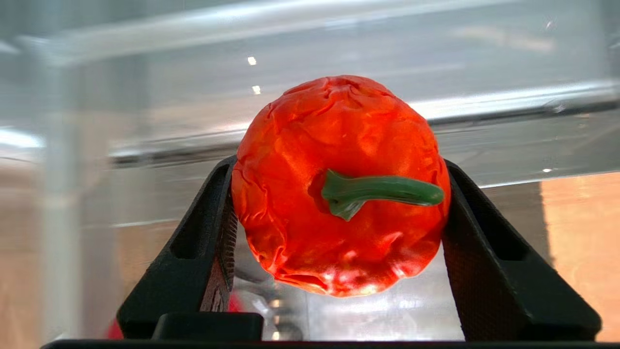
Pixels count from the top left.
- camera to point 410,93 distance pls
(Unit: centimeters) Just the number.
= 24.5
